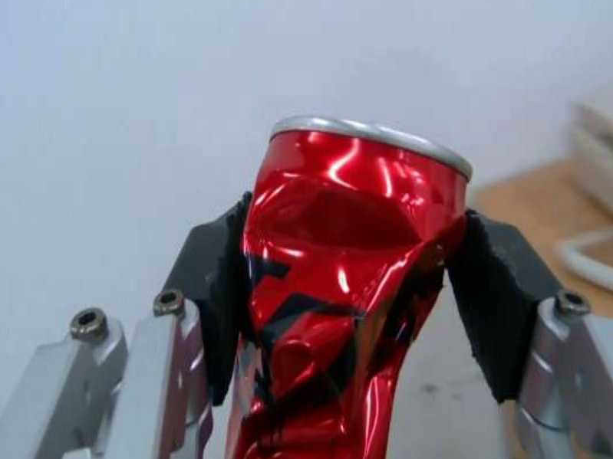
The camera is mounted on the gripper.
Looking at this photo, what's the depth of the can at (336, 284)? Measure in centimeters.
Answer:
About 9.5 cm.
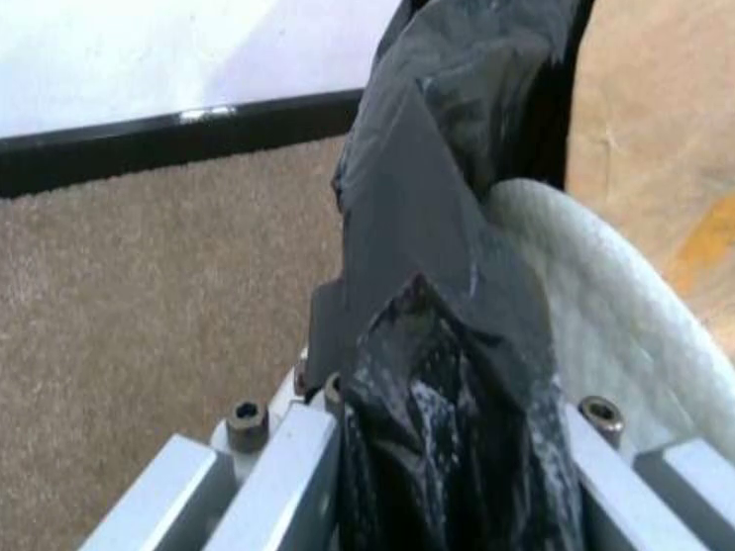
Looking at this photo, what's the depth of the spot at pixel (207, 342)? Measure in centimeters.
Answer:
About 43.1 cm.
